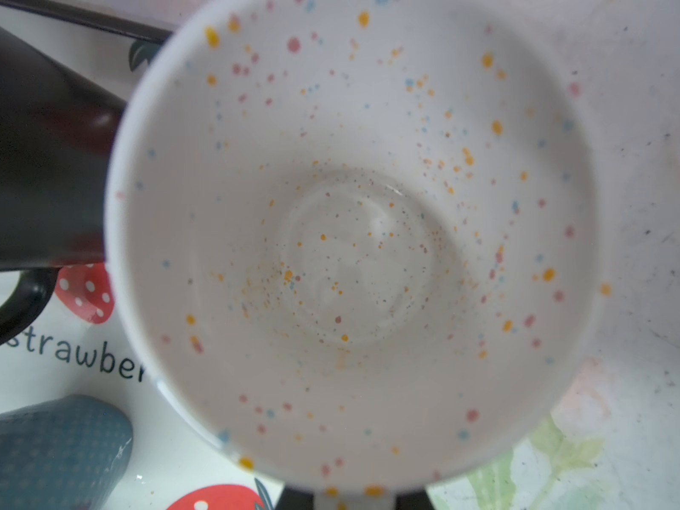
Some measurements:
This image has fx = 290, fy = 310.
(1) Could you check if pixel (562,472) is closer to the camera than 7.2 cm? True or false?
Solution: False.
